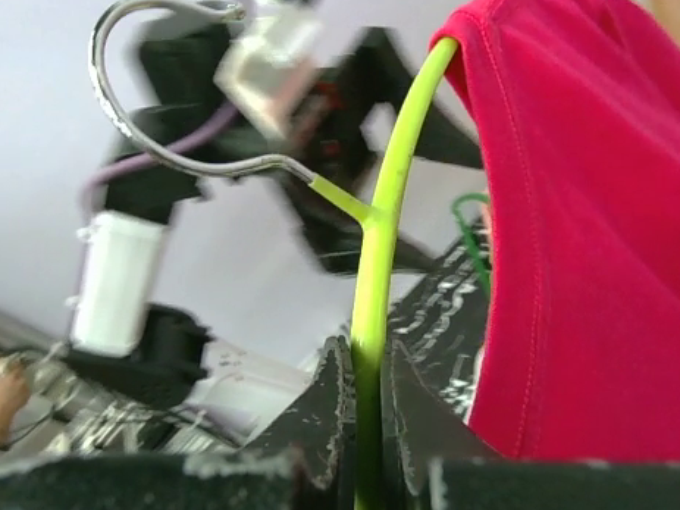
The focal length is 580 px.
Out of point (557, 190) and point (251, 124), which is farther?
point (251, 124)

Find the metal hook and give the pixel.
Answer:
(99, 68)

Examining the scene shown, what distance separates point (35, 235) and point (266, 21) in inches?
24.40

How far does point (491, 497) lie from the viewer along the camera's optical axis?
0.036 meters

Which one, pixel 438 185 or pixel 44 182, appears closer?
pixel 44 182

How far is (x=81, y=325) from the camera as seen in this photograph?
534 millimetres

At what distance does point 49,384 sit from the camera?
88.0cm

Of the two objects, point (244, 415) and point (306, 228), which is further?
point (244, 415)

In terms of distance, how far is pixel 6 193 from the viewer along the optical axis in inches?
30.17

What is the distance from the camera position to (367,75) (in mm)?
389

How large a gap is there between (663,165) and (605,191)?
0.024 metres

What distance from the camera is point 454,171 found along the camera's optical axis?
98.0 centimetres

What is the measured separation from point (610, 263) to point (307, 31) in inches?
8.32

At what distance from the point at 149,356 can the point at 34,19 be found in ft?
1.414

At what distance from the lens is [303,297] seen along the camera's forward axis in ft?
3.276

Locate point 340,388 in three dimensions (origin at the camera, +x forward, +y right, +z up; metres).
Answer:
(0.102, 0.000, -0.024)

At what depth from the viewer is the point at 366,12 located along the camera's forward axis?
2.737 ft

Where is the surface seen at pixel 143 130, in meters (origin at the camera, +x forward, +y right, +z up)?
(0.427, -0.142, 0.090)
